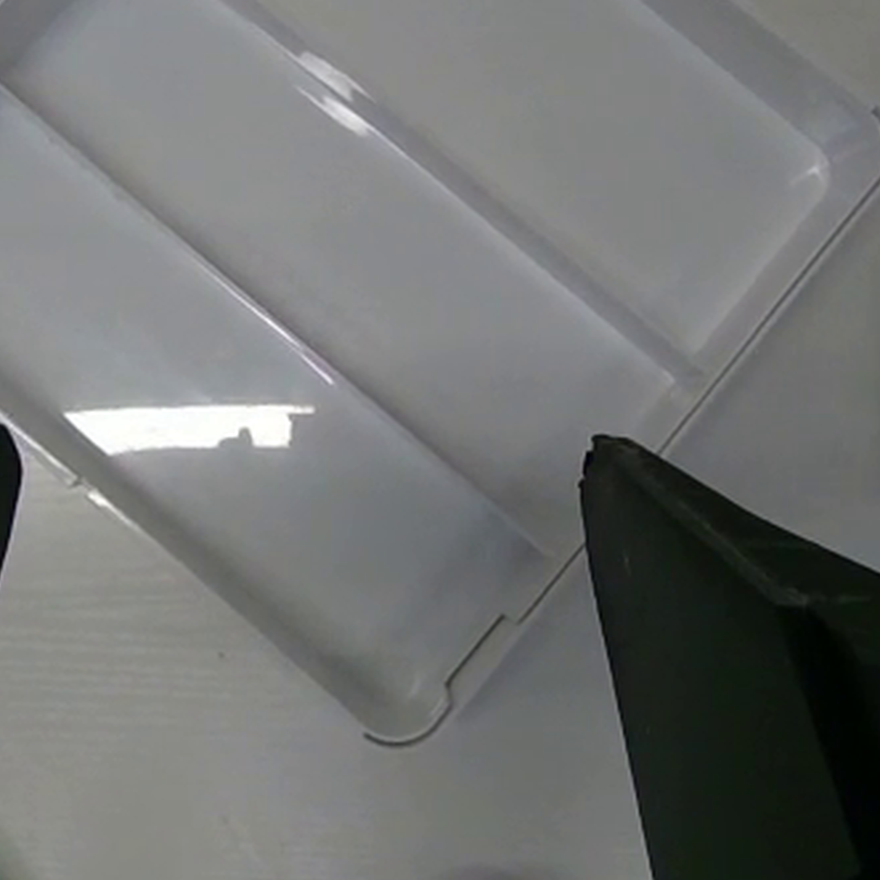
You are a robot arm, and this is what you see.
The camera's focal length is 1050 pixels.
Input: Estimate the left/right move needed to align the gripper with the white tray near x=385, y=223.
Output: 2.4 centimetres right.
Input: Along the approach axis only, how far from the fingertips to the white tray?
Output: 18.9 centimetres.
